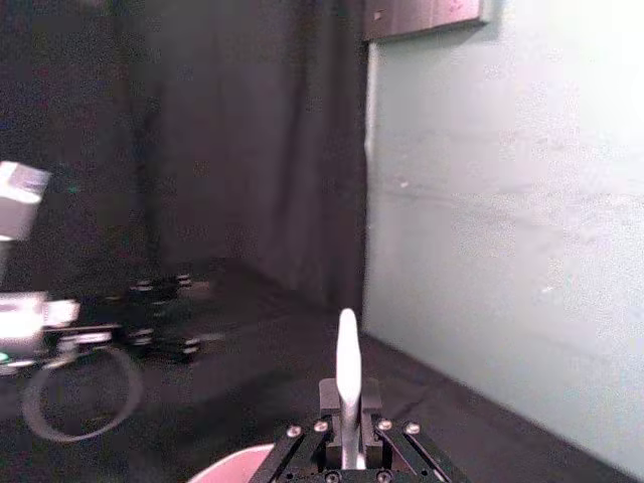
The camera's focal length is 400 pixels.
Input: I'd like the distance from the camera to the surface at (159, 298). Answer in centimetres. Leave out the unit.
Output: 42.5
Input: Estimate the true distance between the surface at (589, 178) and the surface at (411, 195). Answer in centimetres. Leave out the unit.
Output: 33.9
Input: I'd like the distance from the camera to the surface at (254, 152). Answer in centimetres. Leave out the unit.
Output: 87.6
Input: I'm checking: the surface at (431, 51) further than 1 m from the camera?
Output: nope
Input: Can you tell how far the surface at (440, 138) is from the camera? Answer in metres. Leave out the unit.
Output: 0.788
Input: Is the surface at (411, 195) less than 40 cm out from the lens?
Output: nope
